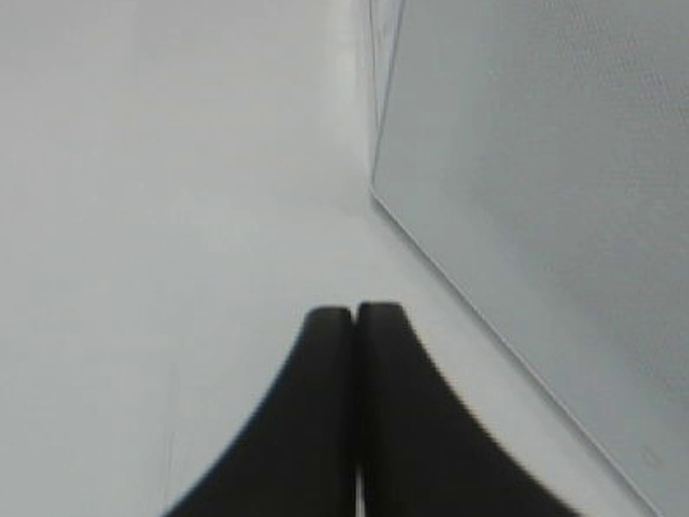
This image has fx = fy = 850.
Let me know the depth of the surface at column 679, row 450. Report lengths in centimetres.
34.3
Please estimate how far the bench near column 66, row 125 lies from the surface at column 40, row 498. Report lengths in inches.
8.6
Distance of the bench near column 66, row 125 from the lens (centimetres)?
49.8
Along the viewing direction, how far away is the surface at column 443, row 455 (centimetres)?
8.3
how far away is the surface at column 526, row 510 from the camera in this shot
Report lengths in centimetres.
7.4
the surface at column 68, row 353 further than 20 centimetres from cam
Yes
